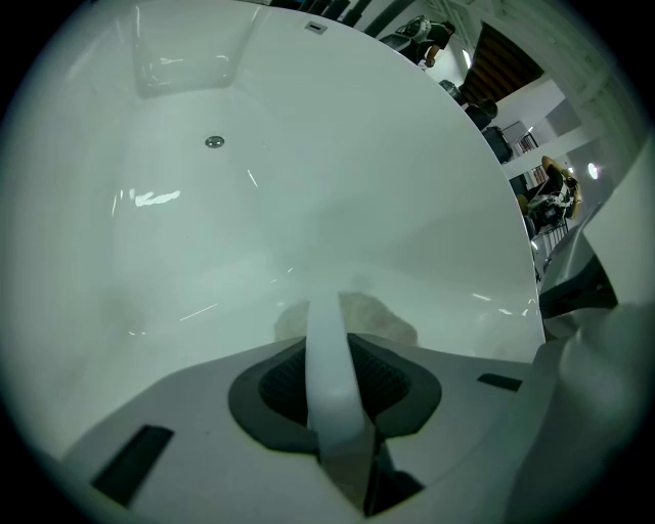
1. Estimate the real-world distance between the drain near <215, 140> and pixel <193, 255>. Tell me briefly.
It's about 39.0 cm.
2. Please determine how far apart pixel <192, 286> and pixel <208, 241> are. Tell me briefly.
Roughly 10.7 cm.
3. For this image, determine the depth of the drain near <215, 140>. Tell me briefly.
Estimated at 35.8 cm.
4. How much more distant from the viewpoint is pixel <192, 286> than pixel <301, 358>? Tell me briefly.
18.6 cm behind.
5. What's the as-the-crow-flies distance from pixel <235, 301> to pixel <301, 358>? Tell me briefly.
roughly 28.9 cm
